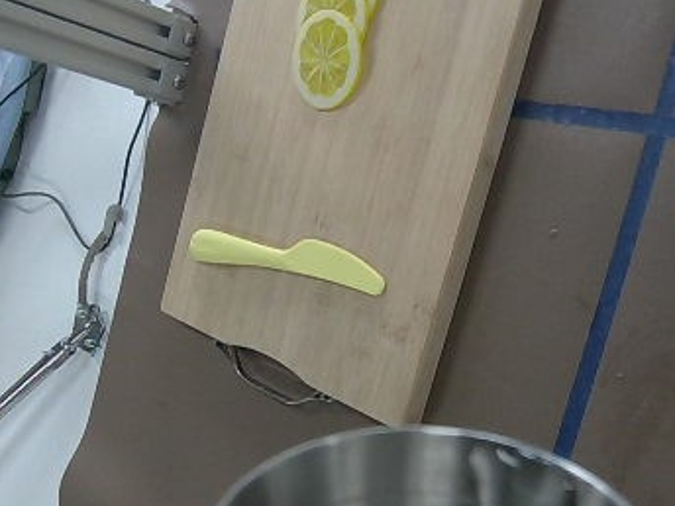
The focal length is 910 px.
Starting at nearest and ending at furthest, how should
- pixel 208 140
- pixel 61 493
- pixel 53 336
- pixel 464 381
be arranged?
1. pixel 464 381
2. pixel 208 140
3. pixel 61 493
4. pixel 53 336

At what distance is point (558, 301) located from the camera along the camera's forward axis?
0.464 m

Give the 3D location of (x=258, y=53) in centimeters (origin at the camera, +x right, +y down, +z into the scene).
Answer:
(-5.3, -13.4, 62.0)

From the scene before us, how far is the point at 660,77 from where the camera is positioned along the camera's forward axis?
0.444 meters

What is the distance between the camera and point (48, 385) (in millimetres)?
967

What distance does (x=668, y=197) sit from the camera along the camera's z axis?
1.422ft

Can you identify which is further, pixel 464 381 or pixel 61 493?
pixel 61 493

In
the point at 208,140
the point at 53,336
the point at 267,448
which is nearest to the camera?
the point at 267,448

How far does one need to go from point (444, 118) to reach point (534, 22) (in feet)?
0.224

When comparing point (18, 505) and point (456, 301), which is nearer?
point (456, 301)

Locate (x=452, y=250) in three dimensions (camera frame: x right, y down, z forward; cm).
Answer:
(6.2, -0.1, 49.3)

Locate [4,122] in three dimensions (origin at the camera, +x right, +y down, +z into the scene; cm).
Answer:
(-37.8, -14.8, 104.3)

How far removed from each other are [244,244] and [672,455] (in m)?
0.298

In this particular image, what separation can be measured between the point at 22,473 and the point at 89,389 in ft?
0.505

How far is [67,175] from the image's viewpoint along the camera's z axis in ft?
3.263

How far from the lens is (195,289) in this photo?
2.075ft

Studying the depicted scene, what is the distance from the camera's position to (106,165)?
94.6 cm

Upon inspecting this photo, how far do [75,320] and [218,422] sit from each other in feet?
1.185

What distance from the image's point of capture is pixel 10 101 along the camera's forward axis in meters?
1.035

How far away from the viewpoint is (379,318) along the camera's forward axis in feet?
1.705

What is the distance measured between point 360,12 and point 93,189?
0.495 m

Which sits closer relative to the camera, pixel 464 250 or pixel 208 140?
pixel 464 250

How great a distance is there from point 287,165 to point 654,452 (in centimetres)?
28.6
